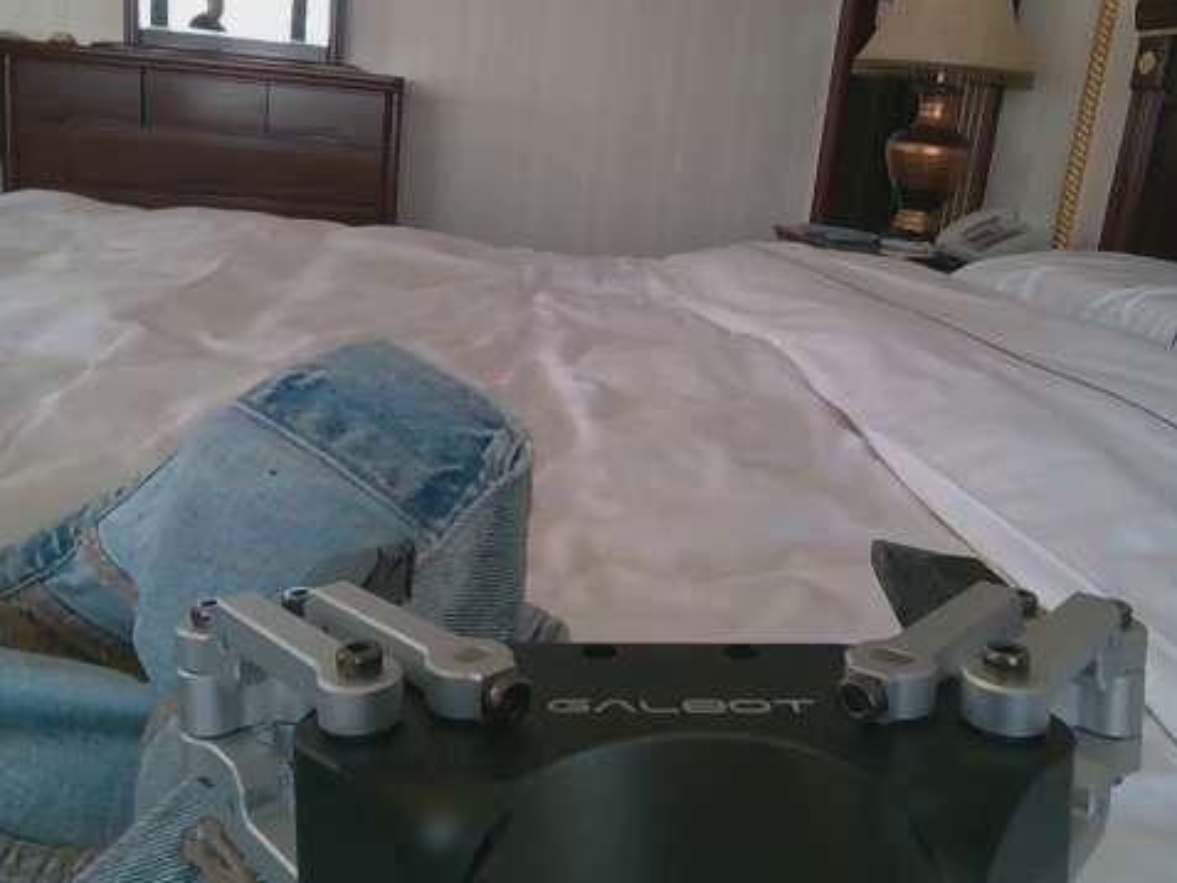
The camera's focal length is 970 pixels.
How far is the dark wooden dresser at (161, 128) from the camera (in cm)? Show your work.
True size ≈ 111.4 cm
Edge pixels: (2, 115), (398, 148)
Size in pixels = sqrt((398 - 2)^2 + (148 - 115)^2) = 397 px
Depth = focal length * true size / size in pixels = 970 * 111.4 / 397 = 272.2 cm
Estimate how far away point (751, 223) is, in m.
3.65
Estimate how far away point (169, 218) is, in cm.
139.8
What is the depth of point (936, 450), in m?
0.67
